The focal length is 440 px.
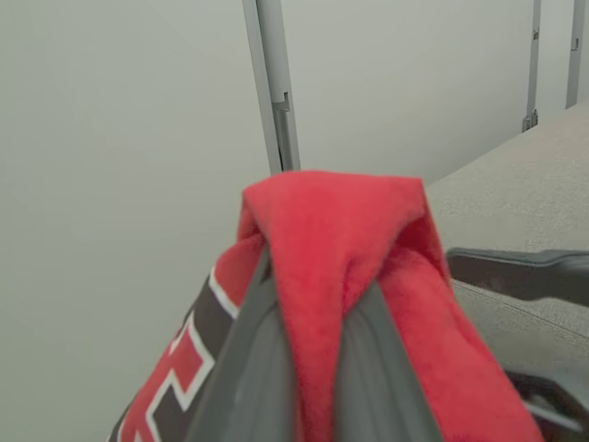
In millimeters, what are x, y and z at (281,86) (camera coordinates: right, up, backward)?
(-25, 232, -747)

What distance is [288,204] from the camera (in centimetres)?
9.0

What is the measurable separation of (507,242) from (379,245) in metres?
0.46

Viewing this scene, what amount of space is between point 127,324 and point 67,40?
39.1 cm

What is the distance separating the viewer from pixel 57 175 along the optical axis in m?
0.55

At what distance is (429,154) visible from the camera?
1.10 meters

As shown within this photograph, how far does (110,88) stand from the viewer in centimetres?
56.1

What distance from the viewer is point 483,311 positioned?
45.5 centimetres

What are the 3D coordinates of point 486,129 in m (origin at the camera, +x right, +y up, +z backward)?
(0.569, 0.274, -1.266)

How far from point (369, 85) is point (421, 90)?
19.4 centimetres

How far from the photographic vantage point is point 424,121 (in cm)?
104.8

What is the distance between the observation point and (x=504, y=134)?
1354mm

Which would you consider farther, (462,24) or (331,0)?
(462,24)

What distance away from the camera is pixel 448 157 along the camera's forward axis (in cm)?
116.8

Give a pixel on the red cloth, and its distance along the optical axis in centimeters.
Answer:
(333, 232), 8.4 centimeters

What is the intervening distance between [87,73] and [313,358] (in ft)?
1.88

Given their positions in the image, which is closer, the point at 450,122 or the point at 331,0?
the point at 331,0

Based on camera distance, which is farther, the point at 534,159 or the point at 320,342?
the point at 534,159
